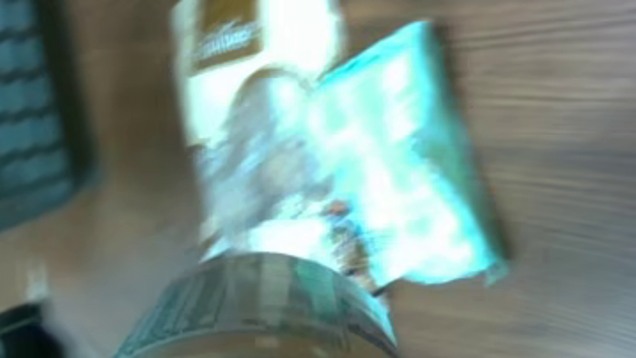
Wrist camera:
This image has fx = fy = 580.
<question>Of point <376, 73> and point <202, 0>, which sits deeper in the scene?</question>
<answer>The farther one is point <202, 0>.</answer>
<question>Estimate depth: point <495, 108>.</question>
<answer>Point <495, 108> sits about 275 mm away.</answer>
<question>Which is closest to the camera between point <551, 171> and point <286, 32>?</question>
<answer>Point <551, 171> is closest.</answer>
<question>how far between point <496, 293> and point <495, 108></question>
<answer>Roughly 92 mm in a straight line.</answer>
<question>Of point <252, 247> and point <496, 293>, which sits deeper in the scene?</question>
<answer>The more distant is point <252, 247>.</answer>
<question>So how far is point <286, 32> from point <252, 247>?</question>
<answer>It's about 134 mm.</answer>
